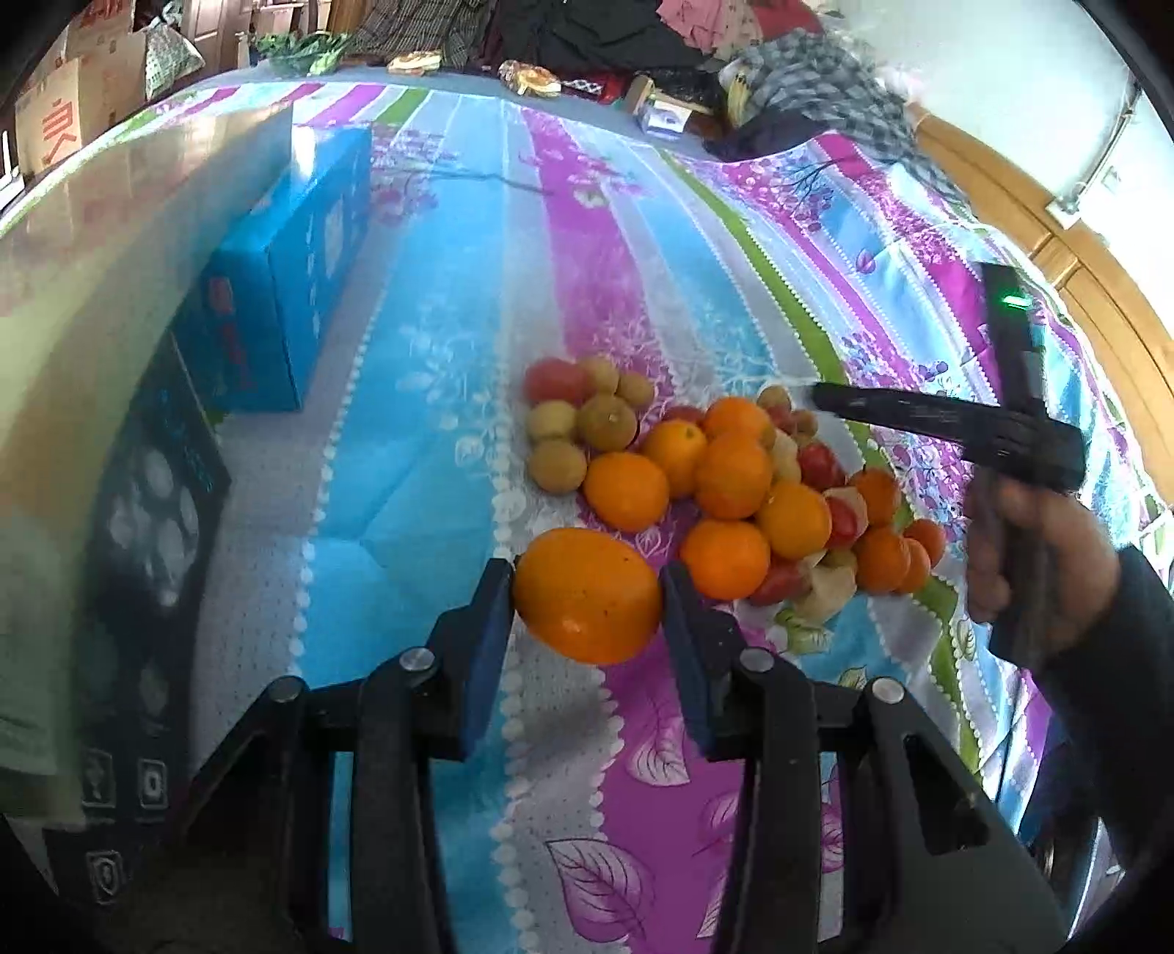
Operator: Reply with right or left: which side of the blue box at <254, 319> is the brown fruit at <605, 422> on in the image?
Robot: Right.
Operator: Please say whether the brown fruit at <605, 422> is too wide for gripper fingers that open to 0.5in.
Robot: Yep.
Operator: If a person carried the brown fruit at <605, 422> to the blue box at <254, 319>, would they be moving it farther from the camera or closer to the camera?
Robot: Closer.
